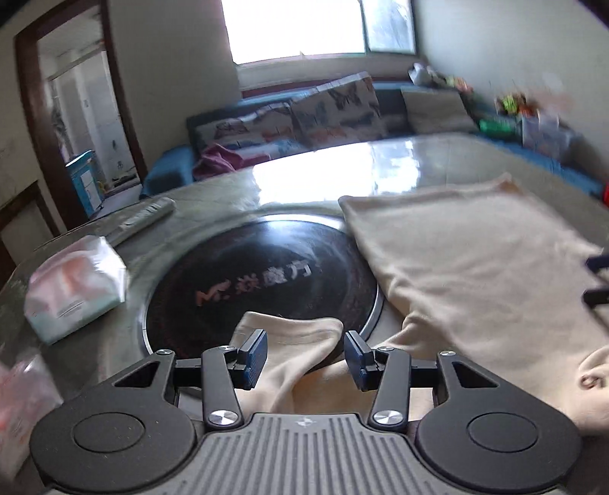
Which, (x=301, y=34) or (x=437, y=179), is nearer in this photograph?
(x=437, y=179)

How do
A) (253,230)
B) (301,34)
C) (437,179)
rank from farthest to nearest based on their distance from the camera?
(301,34) > (437,179) > (253,230)

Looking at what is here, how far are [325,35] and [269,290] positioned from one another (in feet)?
9.407

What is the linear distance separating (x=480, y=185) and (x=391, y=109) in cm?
180.0

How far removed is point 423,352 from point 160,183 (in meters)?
1.186

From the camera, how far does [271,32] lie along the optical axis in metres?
1.886

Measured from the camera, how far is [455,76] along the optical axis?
6.527 feet

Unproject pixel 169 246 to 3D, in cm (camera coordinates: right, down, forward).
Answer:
(-17.4, -2.8, 33.2)

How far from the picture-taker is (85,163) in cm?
221.9

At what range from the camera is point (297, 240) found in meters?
0.305

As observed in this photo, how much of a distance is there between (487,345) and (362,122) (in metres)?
1.843

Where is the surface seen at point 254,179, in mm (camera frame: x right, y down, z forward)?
(-86, -153, 462)

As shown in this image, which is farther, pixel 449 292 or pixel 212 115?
pixel 212 115

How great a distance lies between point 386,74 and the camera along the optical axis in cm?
227.1

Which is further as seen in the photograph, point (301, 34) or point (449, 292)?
point (301, 34)

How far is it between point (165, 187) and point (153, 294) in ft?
3.148

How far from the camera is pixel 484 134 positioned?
161.5 centimetres

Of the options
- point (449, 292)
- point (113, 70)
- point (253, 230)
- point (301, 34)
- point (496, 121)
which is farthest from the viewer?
point (301, 34)

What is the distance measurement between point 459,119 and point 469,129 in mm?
121

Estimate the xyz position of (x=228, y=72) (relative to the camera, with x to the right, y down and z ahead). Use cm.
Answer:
(-51.0, -130.1, 148.9)

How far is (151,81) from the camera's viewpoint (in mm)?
1331

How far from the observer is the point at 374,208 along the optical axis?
331mm

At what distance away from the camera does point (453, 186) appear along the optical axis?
0.364m
